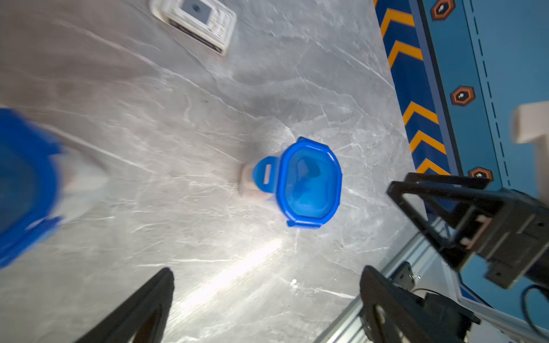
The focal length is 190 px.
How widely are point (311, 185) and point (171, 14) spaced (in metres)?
0.290

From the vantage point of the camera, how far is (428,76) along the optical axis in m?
0.500

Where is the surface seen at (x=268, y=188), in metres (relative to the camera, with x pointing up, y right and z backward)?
(-0.018, 0.000, -0.186)

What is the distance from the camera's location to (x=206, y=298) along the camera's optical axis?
0.932ft

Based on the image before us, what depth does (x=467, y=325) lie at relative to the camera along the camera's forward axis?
1.080 ft

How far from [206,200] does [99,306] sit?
0.167 m

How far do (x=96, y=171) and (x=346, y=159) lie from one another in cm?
42.8

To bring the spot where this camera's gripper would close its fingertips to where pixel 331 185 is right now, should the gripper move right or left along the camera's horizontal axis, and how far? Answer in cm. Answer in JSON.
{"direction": "right", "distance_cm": 7.0}

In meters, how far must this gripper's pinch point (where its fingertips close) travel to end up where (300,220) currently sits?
0.101

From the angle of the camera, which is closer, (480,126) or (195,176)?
(195,176)

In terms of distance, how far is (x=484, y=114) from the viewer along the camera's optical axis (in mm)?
442

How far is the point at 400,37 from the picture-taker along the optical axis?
51.9 cm

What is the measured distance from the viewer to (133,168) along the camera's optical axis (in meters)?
0.254

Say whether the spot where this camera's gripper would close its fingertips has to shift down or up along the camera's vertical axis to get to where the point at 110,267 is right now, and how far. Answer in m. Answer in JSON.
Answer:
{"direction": "down", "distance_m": 0.065}

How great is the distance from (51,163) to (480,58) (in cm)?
70.4

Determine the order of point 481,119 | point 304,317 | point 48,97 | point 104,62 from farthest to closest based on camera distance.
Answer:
point 481,119 → point 304,317 → point 104,62 → point 48,97

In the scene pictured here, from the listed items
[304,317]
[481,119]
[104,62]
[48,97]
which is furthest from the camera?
[481,119]

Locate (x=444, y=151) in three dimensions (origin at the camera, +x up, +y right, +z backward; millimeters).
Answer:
(43, 484, -527)

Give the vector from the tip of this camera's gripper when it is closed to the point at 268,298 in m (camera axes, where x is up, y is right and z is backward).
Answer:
(-0.157, -0.001, -0.231)

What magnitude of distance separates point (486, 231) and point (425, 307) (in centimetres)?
34.0

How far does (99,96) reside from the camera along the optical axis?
243 millimetres

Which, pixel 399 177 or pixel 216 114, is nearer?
pixel 216 114

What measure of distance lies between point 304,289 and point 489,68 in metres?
0.585

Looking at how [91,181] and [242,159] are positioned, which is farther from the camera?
[242,159]

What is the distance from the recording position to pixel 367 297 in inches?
3.64

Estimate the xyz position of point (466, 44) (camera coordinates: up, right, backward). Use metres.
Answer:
(0.259, 0.444, -0.428)

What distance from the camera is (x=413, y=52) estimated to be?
1.670ft
